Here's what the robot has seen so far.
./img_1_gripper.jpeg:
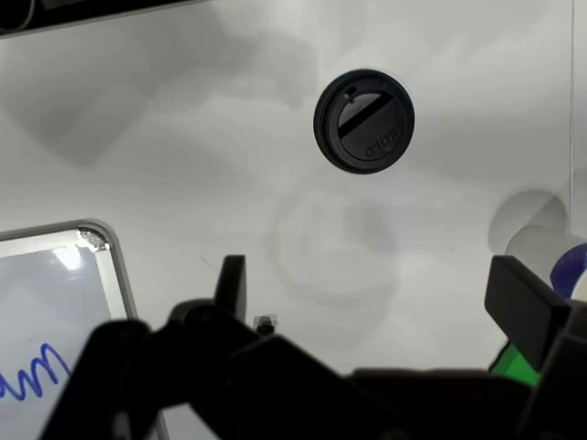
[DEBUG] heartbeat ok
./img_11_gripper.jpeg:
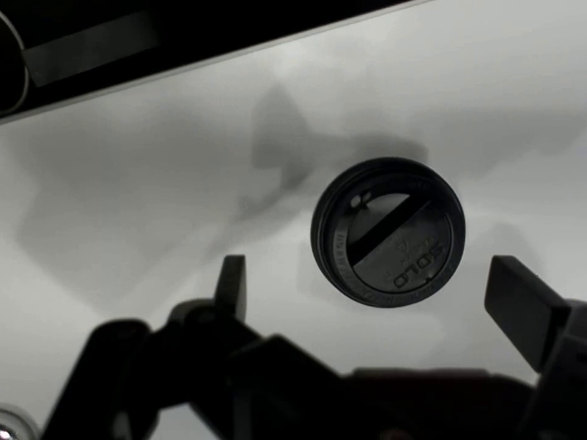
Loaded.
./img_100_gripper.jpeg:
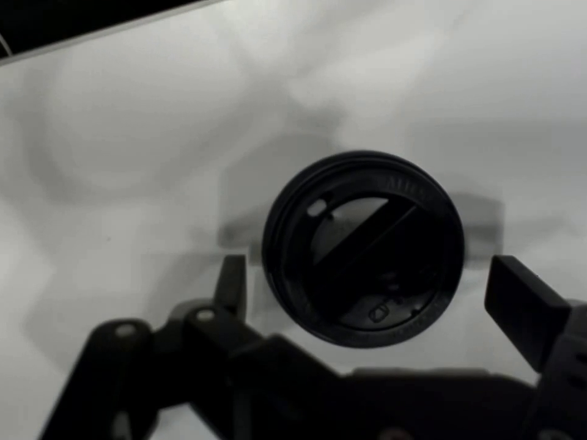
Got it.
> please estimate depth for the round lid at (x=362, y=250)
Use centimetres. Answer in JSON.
{"answer_cm": 15.9}
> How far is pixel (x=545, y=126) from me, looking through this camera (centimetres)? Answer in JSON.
{"answer_cm": 17.9}
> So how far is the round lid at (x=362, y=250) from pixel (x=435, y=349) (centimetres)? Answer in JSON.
{"answer_cm": 6.5}
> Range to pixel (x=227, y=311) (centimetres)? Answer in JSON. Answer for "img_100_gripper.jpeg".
{"answer_cm": 12.2}
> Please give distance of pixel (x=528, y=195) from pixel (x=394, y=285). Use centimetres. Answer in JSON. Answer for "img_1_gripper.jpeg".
{"answer_cm": 14.0}
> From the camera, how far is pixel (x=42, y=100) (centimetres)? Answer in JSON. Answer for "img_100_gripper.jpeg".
{"answer_cm": 16.0}
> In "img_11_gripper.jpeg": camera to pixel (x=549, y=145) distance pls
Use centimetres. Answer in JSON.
{"answer_cm": 23.6}
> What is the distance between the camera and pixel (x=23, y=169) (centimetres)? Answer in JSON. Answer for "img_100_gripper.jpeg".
{"answer_cm": 16.3}
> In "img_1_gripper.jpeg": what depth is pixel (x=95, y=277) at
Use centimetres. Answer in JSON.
{"answer_cm": 34.2}
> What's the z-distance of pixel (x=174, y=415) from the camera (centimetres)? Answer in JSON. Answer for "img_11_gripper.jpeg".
{"answer_cm": 23.9}
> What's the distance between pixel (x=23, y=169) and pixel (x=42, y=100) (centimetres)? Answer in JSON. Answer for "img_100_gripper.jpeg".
{"answer_cm": 2.6}
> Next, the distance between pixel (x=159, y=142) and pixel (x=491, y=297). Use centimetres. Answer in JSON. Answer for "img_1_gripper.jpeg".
{"answer_cm": 25.3}
